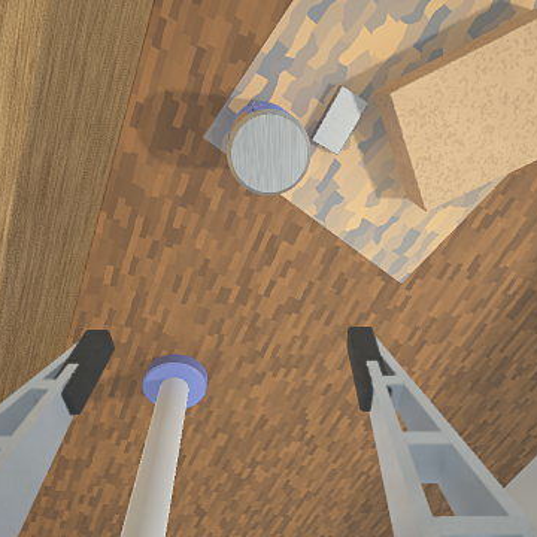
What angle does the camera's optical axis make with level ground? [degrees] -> 63
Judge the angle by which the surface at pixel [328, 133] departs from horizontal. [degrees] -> 0
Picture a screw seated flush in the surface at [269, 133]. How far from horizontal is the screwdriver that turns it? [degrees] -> 90
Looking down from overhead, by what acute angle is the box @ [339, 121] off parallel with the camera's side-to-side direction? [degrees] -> 62
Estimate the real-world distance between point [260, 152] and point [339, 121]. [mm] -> 132
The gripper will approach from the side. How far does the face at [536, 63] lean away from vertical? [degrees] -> 90
